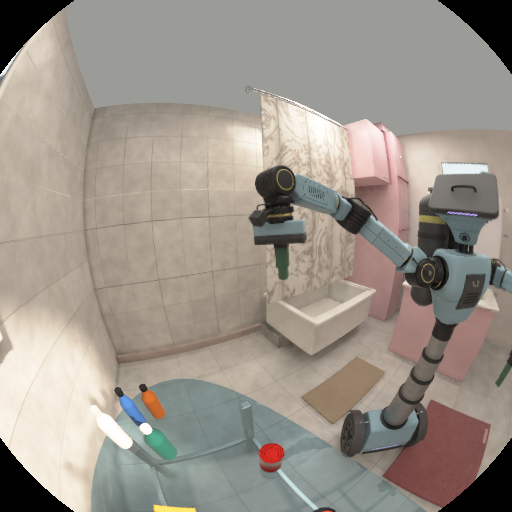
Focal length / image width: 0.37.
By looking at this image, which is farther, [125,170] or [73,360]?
[125,170]

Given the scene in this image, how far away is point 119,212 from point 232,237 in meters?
1.252

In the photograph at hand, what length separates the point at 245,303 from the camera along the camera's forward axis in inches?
91.70

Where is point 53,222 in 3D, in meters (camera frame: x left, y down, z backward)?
(1.360, -0.225, -0.728)

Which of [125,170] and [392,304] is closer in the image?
[125,170]

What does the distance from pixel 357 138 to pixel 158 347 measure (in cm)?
345.3

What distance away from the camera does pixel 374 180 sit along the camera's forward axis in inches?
73.79

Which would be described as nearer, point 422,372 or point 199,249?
point 422,372

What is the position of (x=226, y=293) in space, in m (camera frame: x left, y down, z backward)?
(0.347, 0.441, -2.177)

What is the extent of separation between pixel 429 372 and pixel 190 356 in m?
2.145

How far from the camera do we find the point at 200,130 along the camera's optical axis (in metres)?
1.693

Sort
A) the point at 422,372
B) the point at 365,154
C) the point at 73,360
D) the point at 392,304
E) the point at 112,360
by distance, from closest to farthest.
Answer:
the point at 422,372 → the point at 73,360 → the point at 112,360 → the point at 365,154 → the point at 392,304

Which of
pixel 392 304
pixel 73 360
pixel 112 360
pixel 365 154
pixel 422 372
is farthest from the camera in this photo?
pixel 392 304

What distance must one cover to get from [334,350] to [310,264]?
3.513 feet

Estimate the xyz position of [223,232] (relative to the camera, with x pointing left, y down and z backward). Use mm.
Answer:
(356, -258, -2043)

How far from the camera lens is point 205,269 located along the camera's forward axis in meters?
2.006

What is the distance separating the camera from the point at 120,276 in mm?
1553

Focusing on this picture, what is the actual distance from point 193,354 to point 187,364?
0.181 meters

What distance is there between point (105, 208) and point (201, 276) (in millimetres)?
1255

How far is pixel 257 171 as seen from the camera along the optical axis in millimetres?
2118

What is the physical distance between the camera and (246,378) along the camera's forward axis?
1.558m

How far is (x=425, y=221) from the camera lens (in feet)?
1.764

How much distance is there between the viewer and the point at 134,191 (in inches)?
59.12
